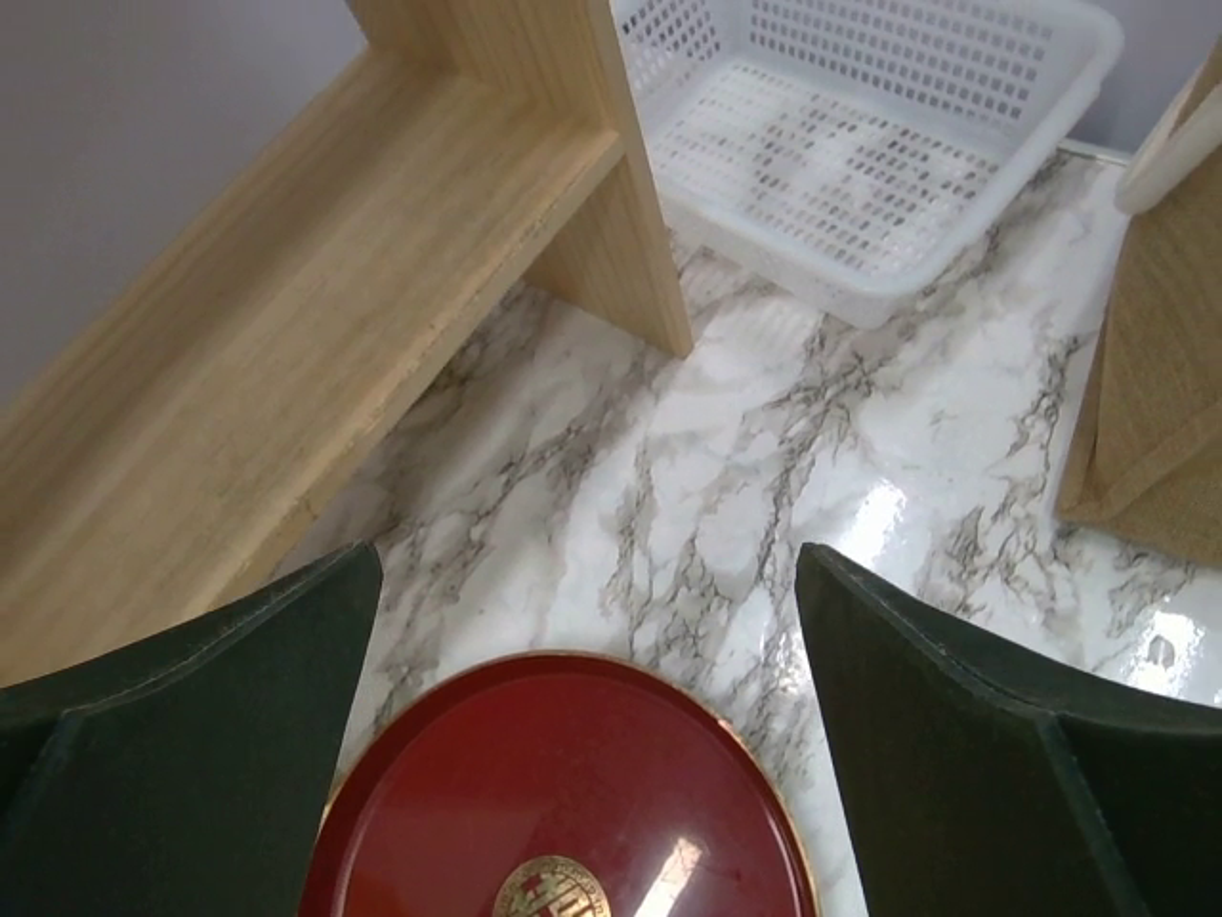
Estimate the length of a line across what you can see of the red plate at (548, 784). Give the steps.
True size ≈ 26.0 cm
Edge pixels: (346, 785), (768, 785)
Apparent size = 768 - 346 = 422 px
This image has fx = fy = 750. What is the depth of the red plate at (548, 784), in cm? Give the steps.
Depth = focal length · true size / apparent size = 750 · 26.0 / 422 = 46.2 cm
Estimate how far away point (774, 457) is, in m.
0.52
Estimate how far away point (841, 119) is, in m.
0.62
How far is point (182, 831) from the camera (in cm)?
8.4
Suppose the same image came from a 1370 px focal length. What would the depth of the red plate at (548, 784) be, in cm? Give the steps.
Depth = focal length · true size / apparent size = 1370 · 26.0 / 422 = 84.4 cm
